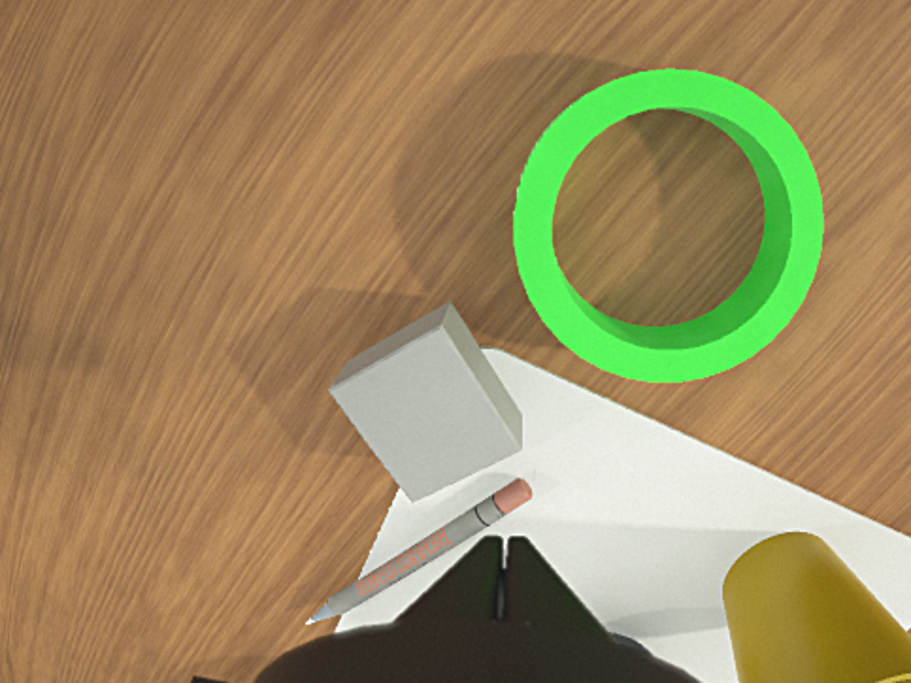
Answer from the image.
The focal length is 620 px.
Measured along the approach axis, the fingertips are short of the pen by 8 centimeters.
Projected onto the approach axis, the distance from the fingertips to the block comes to 7 centimeters.
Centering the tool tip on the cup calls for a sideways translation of 10 centimeters to the right.
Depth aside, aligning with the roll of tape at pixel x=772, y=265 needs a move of 8 centimeters to the right and 5 centimeters up.
